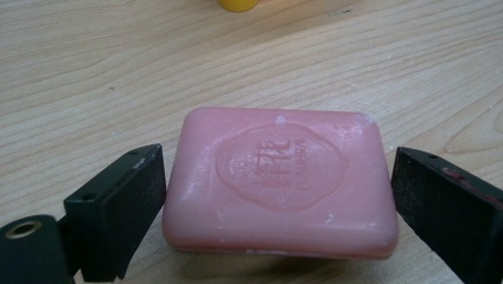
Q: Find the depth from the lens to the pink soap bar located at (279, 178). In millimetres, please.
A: ~79 millimetres
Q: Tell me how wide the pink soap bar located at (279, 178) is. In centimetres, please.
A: ~4.6 centimetres
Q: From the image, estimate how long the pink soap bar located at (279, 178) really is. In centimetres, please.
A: ~6.8 centimetres
